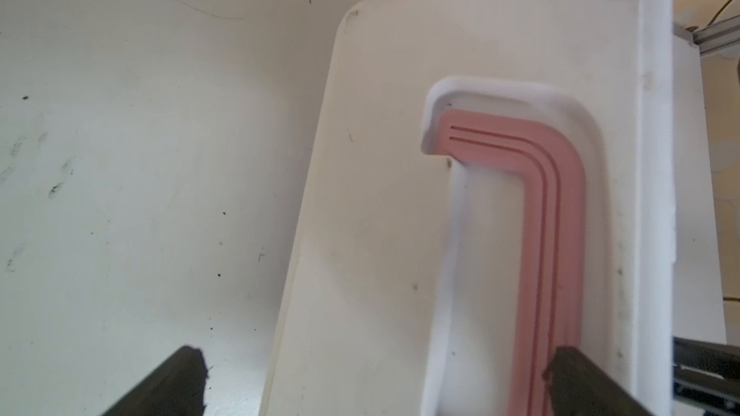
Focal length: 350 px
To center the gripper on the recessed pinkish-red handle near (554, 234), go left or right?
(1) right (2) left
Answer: (1) right
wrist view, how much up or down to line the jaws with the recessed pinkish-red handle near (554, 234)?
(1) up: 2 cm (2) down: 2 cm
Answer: (1) up: 2 cm
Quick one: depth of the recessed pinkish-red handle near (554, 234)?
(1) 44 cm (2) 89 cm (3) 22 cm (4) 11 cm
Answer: (4) 11 cm
